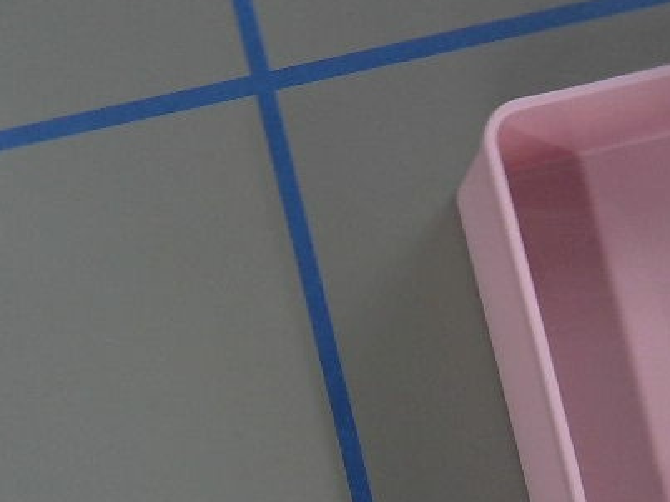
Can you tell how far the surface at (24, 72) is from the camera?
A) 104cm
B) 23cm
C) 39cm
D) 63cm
C)
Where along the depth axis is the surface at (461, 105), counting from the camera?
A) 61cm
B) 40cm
B)
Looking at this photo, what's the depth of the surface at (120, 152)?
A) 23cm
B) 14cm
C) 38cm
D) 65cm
C)
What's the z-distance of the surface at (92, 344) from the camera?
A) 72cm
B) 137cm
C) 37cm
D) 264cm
C)
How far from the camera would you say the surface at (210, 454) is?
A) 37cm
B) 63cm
A)
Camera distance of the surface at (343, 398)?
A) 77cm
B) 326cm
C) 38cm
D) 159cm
C)
